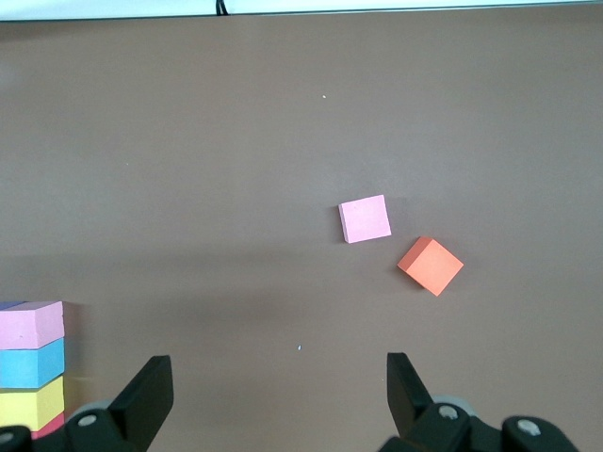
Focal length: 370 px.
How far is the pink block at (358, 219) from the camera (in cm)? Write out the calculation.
Actual span ~ 6.6 cm
Opposite edges: (342, 223), (387, 214)
Span in the image = sqrt((387 - 342)**2 + (223 - 214)**2) = 46 px
Depth = focal length * actual span / span in the image = 370 * 6.6 / 46 = 53.1 cm
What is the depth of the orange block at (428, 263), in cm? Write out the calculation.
Actual span ~ 7.3 cm
Opposite edges: (411, 248), (449, 280)
Span in the image = sqrt((449 - 411)**2 + (280 - 248)**2) = 50 px
Depth = focal length * actual span / span in the image = 370 * 7.3 / 50 = 54.0 cm
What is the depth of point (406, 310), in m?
0.592
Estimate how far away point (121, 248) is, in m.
0.602
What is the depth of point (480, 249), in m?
0.584
